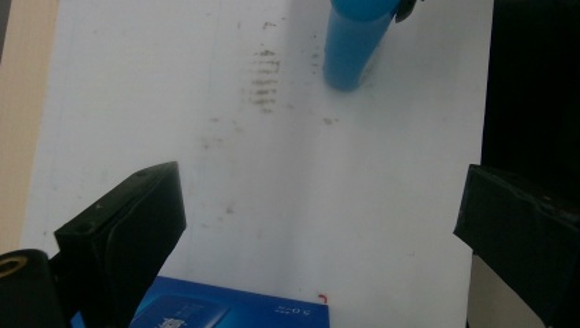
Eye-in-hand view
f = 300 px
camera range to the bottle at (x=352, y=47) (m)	0.23
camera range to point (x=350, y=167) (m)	0.32
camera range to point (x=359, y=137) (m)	0.32
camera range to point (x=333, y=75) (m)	0.30
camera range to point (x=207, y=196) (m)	0.33
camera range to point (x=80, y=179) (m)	0.34
